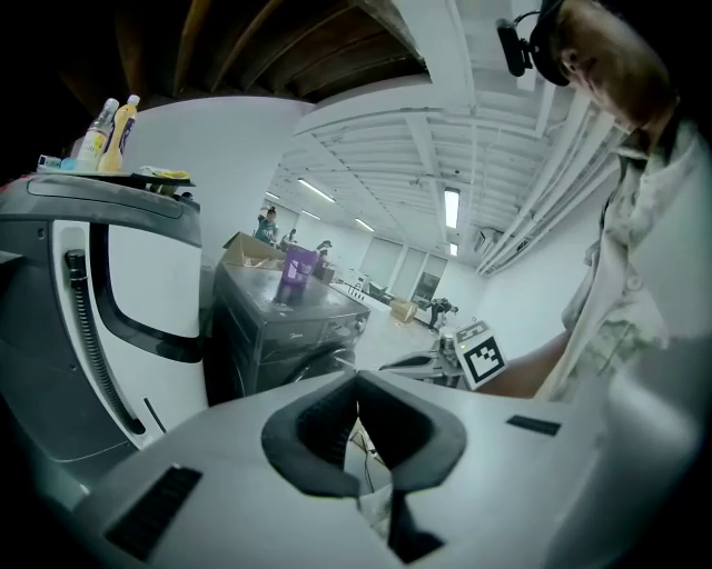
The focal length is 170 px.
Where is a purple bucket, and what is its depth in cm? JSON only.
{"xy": [300, 261], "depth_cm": 77.8}
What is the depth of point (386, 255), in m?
5.007
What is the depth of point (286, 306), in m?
0.529
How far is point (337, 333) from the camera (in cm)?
66.6
